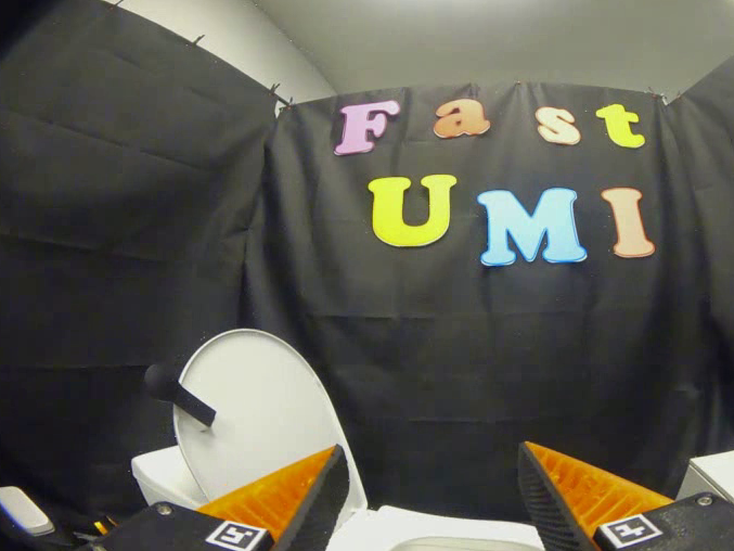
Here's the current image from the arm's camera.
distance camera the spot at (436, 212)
119.7 centimeters
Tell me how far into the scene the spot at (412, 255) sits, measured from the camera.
118.9 centimeters
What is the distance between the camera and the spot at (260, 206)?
138.6 centimeters
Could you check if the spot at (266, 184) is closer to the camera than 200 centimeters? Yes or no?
Yes
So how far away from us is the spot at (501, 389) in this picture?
103.9 centimeters
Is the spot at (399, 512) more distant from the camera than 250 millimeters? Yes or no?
Yes
